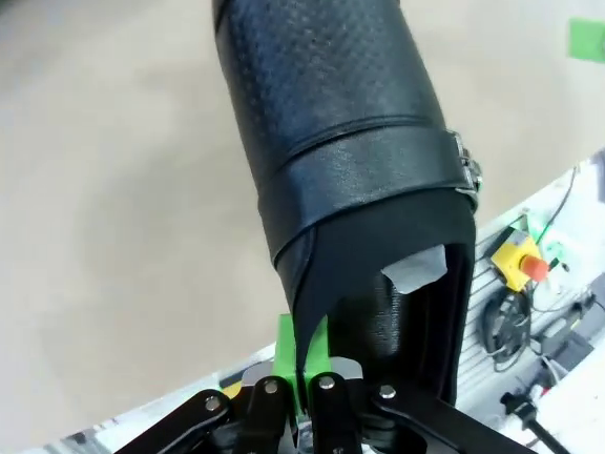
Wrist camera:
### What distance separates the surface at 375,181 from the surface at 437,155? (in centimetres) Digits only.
2.3

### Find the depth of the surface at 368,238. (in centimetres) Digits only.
10.6

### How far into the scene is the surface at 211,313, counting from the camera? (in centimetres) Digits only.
34.7

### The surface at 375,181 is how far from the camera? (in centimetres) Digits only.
10.5

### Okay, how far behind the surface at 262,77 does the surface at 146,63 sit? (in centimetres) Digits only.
14.3

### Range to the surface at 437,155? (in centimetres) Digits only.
11.0

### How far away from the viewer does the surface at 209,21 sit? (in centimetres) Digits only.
26.7

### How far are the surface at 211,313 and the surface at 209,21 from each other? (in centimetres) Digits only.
25.8

